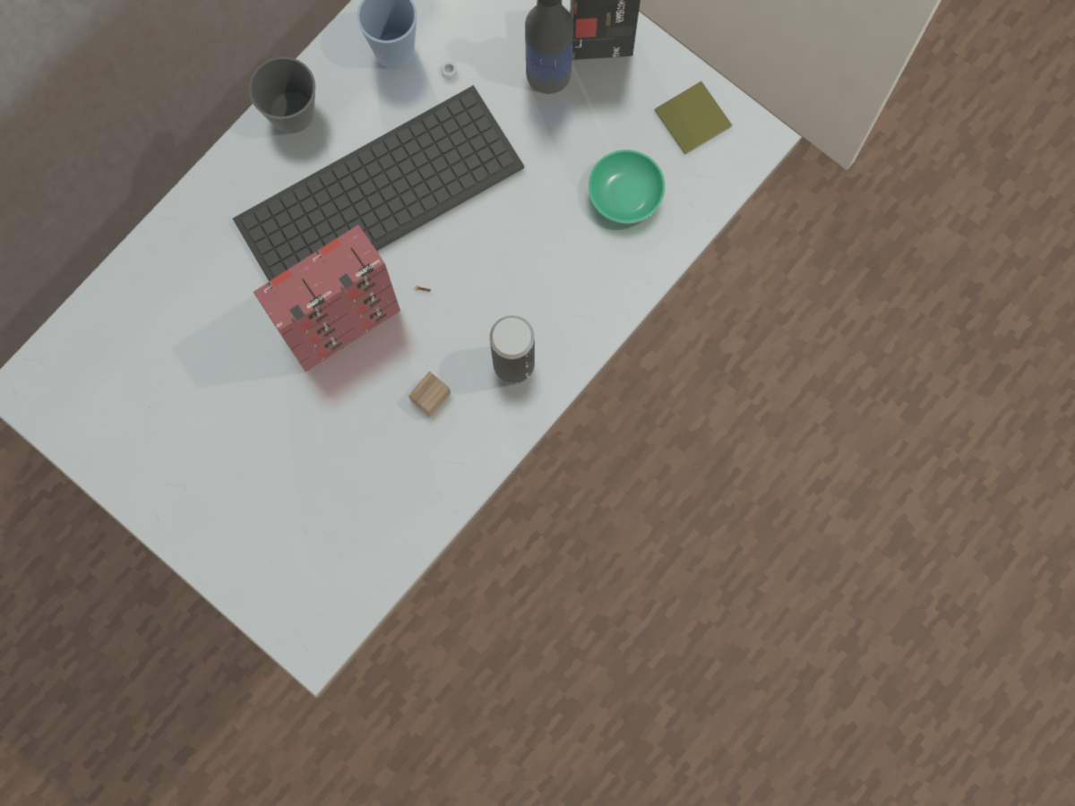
Is the distance from the camera to the cup @ column 284, row 93 smaller than the distance from the camera to the spot at column 137, row 196? (Y/N)
Answer: Y.
Is it the spot at column 834, row 744 or the block @ column 429, row 394 that's farther from the camera?
Answer: spot at column 834, row 744
Tell me the distance from the viewpoint to the can @ column 512, row 348. Use feet. Digits only.
Answer: 5.9
From the camera, how far is the keyboard @ column 384, row 184? Use feet. Digits only.
Answer: 6.4
Quick one: depth of the spot at column 666, row 798? Use feet. Digits only.
Answer: 8.2
